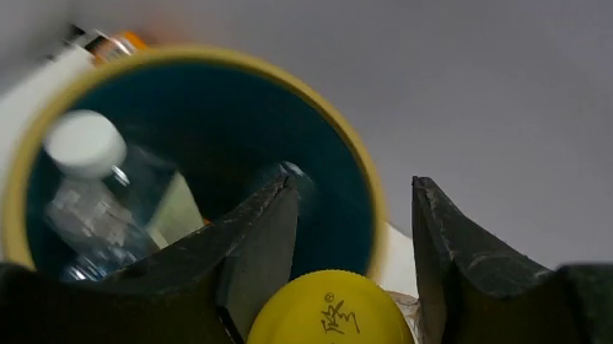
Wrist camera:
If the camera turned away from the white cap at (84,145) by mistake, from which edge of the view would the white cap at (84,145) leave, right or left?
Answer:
left
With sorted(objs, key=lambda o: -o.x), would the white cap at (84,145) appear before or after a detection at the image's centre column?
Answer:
after
